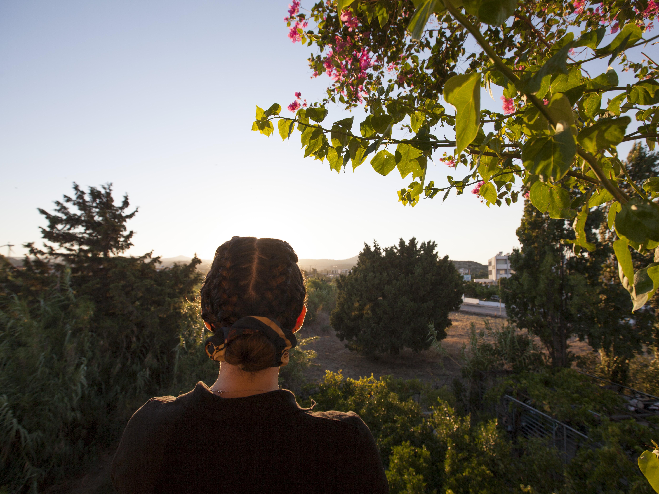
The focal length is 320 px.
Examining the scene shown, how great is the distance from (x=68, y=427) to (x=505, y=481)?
5820 millimetres

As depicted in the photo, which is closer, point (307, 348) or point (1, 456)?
point (1, 456)

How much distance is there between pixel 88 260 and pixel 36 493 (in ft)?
12.6

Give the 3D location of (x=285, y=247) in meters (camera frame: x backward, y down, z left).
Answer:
(-1.29, 0.00, 0.18)

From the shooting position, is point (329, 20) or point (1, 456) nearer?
point (329, 20)

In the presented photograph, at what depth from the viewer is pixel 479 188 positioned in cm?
125

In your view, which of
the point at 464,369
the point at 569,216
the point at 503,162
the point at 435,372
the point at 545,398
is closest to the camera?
the point at 569,216

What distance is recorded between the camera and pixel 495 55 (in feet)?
1.48

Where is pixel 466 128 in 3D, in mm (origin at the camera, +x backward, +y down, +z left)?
(-480, -178, -207)

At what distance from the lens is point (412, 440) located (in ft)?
12.7

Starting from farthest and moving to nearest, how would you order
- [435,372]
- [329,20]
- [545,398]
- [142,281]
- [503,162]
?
[435,372] → [142,281] → [545,398] → [329,20] → [503,162]

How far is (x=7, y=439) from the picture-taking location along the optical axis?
4.08 metres

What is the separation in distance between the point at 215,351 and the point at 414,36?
1.04 m

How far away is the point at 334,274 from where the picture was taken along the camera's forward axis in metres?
54.7

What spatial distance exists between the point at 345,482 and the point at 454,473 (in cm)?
271

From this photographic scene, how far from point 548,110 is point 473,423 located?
26.7 ft

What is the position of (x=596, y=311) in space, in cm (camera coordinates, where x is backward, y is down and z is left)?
(-823, 167, -697)

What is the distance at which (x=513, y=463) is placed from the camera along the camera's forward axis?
3184 millimetres

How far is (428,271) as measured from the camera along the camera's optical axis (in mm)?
13287

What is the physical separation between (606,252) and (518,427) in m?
5.67

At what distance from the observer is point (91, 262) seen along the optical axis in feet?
21.0

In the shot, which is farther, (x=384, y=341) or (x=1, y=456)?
(x=384, y=341)

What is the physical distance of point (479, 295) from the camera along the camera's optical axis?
127ft
